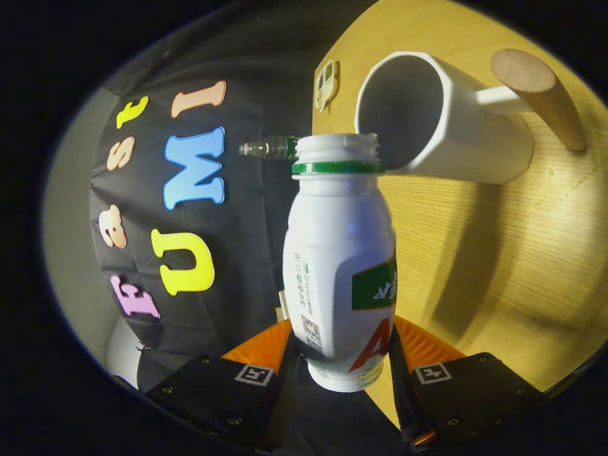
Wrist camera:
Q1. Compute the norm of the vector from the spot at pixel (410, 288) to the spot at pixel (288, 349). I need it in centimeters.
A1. 17.8 cm.

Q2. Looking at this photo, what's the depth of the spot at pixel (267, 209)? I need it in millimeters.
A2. 811 mm.

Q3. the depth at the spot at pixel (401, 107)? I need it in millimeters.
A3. 108 mm.

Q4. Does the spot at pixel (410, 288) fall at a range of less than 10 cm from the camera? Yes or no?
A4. No.

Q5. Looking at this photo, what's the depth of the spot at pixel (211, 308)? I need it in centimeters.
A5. 80.4 cm.

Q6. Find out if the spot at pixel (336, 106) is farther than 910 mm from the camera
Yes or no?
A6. No.

